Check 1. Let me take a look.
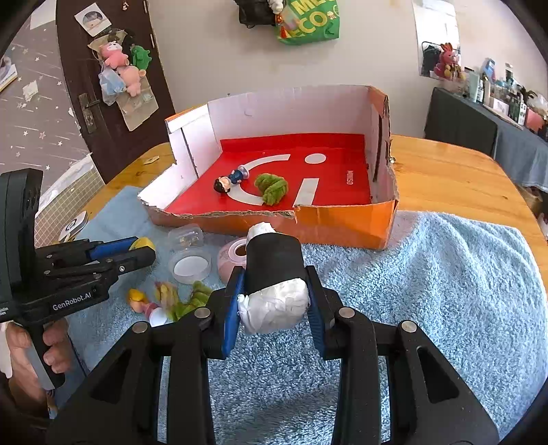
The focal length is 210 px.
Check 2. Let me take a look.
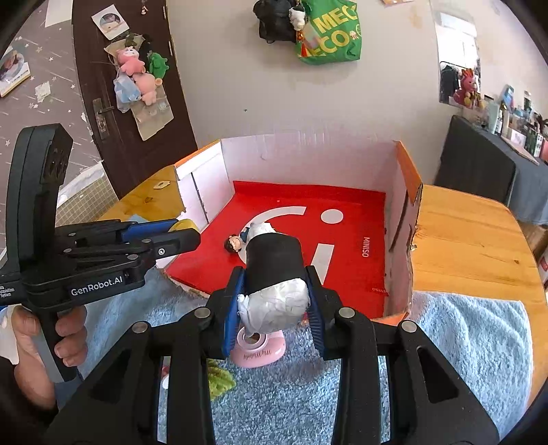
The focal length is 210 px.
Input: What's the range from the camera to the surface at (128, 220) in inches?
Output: ~15.0 inches.
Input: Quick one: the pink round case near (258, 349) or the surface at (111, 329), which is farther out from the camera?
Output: The surface at (111, 329).
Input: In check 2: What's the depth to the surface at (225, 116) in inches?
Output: ~54.1 inches.
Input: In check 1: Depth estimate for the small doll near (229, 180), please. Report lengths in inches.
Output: ~10.4 inches.
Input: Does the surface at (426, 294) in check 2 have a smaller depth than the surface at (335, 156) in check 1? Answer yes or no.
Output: Yes.
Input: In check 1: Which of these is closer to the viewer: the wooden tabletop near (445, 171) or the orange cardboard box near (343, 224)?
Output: The orange cardboard box.
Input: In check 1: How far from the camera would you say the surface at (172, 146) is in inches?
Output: ~10.3 inches.
